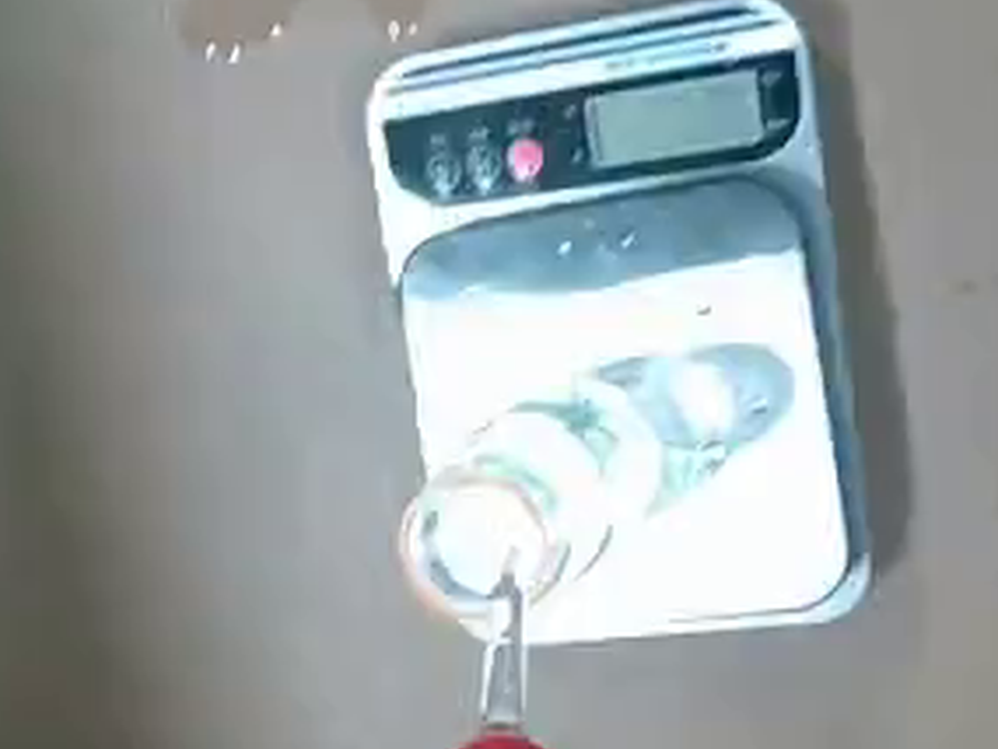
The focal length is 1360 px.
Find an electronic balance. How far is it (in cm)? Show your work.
Pixel: (597, 187)
Edges: (577, 24), (646, 636)
Apparent span = √((646 - 577)² + (636 - 24)²) = 616 px
Real span ≈ 20.5 cm
Distance = focal length · real span / apparent span = 1360 · 20.5 / 616 = 45.3 cm
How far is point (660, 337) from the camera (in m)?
0.435
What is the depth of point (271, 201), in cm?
49.3
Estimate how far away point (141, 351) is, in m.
0.521
